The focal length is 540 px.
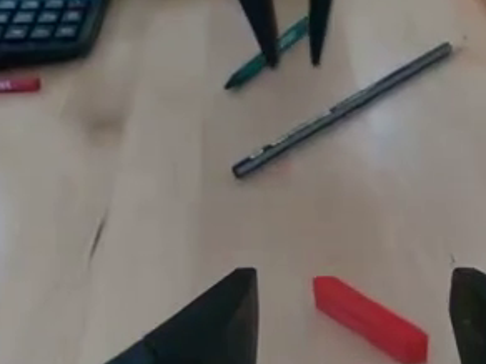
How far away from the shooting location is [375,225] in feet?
0.798

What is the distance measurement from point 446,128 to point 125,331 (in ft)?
0.613

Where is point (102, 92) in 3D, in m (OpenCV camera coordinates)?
(-0.090, -0.058, 0.368)

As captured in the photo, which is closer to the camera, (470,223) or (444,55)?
(470,223)

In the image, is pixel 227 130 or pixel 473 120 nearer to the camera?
pixel 473 120

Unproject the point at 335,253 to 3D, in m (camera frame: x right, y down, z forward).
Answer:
(0.042, 0.032, 0.238)

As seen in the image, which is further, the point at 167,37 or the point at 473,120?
the point at 167,37

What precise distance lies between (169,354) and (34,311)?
0.667 ft

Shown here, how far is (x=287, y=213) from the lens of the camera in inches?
10.24

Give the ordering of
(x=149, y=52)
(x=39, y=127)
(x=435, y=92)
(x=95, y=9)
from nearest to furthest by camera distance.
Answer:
(x=435, y=92), (x=39, y=127), (x=149, y=52), (x=95, y=9)

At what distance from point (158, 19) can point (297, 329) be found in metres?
0.292

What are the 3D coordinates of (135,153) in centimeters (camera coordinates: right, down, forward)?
(-5.9, -1.6, 31.6)

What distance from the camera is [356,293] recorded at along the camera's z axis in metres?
0.210

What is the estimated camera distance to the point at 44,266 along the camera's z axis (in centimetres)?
27.0

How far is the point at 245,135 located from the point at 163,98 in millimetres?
70

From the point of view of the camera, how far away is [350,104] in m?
0.302

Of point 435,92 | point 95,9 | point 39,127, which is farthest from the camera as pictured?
point 95,9

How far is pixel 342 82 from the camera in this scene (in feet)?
1.063

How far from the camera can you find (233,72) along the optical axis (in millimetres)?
355

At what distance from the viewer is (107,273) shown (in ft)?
0.849

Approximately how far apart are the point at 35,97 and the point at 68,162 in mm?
82

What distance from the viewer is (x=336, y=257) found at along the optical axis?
9.29 inches
